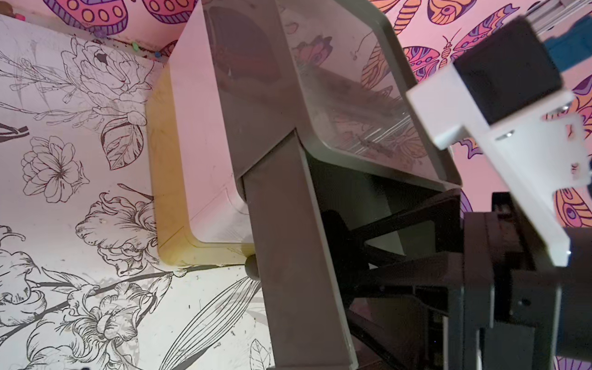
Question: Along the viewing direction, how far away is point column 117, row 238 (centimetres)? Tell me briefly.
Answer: From where the picture was taken, point column 117, row 238 is about 26.9 centimetres away.

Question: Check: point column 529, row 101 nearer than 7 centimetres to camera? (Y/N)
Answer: N

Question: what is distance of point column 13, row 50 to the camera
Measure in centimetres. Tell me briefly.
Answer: Looking through the camera, point column 13, row 50 is about 27.4 centimetres away.

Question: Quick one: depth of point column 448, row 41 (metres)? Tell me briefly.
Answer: The distance from the camera to point column 448, row 41 is 0.691 metres.

